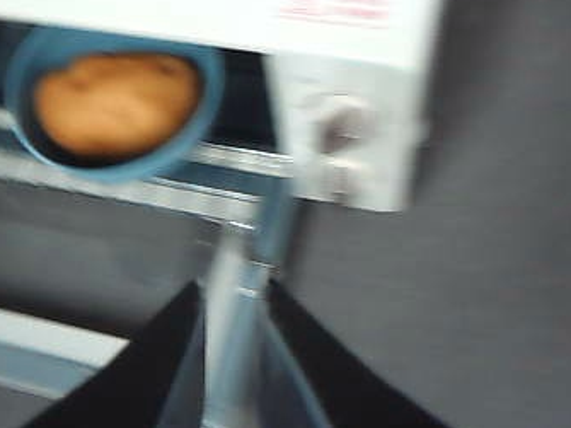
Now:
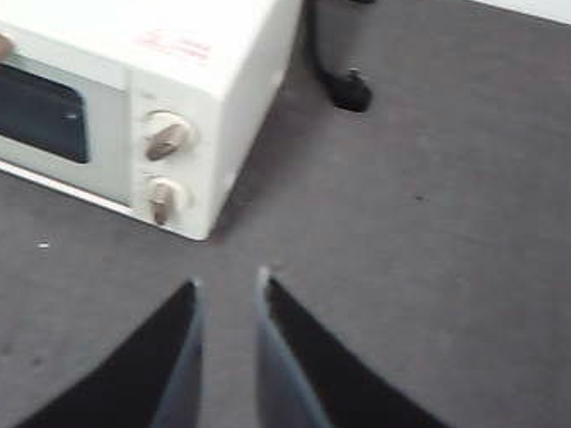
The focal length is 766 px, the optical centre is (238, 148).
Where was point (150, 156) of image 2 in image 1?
[323, 145]
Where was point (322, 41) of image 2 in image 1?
out of view
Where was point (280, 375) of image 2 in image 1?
on the gripper
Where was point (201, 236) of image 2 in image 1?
[396, 207]
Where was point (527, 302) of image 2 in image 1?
out of view
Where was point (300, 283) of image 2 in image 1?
[527, 234]
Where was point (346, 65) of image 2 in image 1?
out of view
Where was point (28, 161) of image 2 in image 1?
hidden
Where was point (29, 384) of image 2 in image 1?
[235, 416]
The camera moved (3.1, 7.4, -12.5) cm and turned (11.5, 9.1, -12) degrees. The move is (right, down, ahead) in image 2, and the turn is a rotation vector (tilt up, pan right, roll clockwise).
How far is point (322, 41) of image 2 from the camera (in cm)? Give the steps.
Match in image 1: out of view, so can't triangulate
Depth by eye: about 79.5 cm
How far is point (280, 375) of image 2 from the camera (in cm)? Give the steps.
Match in image 1: it moves with the camera, so can't triangulate
Depth by eye: about 10.5 cm
